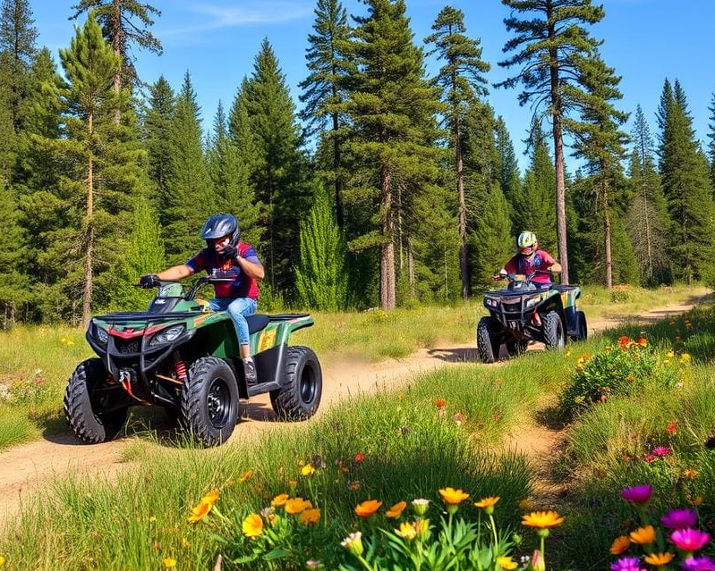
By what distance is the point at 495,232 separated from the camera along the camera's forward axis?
49.4m

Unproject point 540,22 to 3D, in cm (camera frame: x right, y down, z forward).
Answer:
(840, -1211, 2667)

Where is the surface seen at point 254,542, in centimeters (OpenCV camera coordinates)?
(-38, 94, 216)

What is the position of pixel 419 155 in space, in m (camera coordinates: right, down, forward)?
(3.13, -6.58, 29.50)

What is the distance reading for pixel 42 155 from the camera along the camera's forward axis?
26.6m

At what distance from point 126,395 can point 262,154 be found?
3870 cm

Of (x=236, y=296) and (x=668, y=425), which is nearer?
(x=668, y=425)

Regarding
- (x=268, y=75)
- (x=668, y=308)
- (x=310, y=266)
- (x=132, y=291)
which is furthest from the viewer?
(x=268, y=75)

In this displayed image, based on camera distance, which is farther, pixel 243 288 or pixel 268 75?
pixel 268 75

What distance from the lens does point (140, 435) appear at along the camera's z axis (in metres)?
5.98

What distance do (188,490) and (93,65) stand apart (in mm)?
26634

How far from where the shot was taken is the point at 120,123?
91.2ft

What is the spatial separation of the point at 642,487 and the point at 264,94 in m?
45.2

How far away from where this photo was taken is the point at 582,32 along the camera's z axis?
2719cm

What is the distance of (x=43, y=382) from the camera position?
7.92 meters

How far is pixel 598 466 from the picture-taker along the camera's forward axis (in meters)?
4.02

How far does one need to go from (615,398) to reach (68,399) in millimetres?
5072

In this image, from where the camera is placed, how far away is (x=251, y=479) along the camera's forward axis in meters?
3.30

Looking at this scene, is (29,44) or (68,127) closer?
(68,127)

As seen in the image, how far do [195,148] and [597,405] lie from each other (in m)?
44.3

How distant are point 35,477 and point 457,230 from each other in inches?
1524

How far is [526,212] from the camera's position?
5993cm

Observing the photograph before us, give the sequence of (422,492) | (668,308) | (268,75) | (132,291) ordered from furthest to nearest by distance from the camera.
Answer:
(268,75), (132,291), (668,308), (422,492)
